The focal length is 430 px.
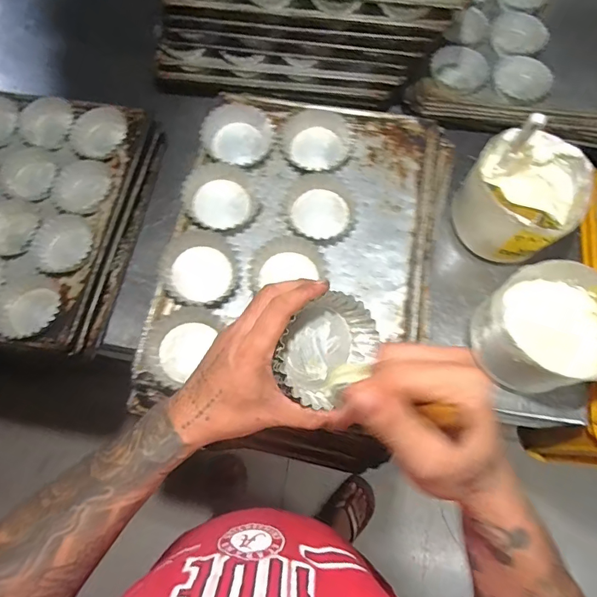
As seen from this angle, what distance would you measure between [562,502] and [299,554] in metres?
1.503

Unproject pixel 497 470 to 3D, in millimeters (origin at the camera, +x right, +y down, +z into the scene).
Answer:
(121, 105, 262)

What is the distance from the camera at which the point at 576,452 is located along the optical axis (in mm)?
755

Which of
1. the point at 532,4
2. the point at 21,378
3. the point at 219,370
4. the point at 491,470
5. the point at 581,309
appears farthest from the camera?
the point at 21,378

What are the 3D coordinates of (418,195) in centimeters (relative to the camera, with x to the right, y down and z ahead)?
(16.9, -14.5, 60.7)

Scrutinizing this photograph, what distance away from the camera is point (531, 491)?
155.6 cm

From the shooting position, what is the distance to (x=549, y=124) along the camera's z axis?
0.779 m

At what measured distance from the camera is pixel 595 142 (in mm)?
797

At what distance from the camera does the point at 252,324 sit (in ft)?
1.153

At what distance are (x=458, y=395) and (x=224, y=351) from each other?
0.615 feet

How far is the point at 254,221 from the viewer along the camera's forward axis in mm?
601

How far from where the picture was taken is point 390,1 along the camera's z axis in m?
0.640

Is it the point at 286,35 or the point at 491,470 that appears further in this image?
the point at 286,35

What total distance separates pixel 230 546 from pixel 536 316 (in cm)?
54.8

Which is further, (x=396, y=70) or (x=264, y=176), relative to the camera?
(x=396, y=70)

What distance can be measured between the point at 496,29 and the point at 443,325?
0.588m

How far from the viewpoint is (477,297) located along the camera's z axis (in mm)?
743

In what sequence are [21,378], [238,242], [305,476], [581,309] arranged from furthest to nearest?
[21,378] → [305,476] → [581,309] → [238,242]

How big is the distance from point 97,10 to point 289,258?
2.444 feet

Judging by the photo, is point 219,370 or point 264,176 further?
point 264,176

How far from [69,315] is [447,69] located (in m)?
0.781

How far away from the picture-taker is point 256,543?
1.317 ft

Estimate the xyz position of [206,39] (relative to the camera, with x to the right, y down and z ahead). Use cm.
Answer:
(-15.7, -44.4, 73.9)
